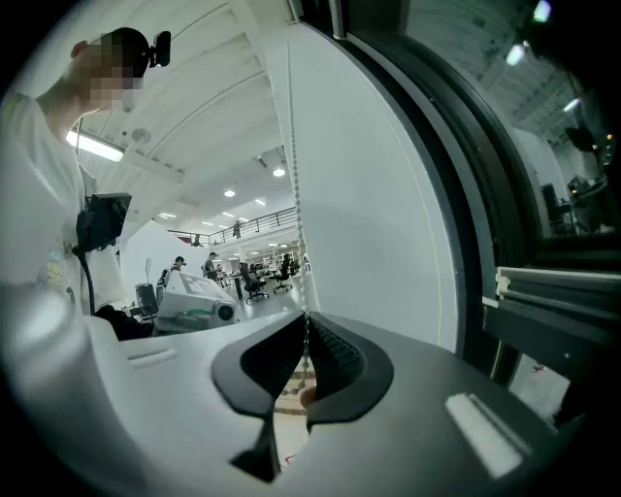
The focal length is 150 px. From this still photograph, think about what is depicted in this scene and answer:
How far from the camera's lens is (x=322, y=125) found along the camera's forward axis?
0.23 m

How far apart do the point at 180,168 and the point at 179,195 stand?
1.446ft

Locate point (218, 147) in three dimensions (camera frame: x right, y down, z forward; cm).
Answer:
(-117.6, -128.4, 152.2)

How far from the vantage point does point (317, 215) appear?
0.737 ft

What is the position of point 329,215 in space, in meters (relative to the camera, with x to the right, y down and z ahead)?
(0.032, -0.045, 0.222)

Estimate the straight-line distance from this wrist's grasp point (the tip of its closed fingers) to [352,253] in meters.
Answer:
0.14

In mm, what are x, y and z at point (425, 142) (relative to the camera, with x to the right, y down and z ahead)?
(201, -178, 181)

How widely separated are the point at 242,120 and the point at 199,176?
39.30 inches

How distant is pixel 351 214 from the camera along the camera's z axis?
217 mm

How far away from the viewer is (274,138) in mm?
1490

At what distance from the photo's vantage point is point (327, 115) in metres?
0.23

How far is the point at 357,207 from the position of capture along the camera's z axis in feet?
0.71

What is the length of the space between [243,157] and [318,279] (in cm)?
197.9

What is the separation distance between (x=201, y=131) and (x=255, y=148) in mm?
687

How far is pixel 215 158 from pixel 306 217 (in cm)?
217.1

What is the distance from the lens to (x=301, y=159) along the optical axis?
0.756 ft

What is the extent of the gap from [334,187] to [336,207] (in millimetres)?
33

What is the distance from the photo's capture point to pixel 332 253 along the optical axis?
21.8 cm

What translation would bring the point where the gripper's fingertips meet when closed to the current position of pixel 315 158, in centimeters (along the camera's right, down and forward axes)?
(1.9, -20.1, 12.2)

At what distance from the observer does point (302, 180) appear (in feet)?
0.75
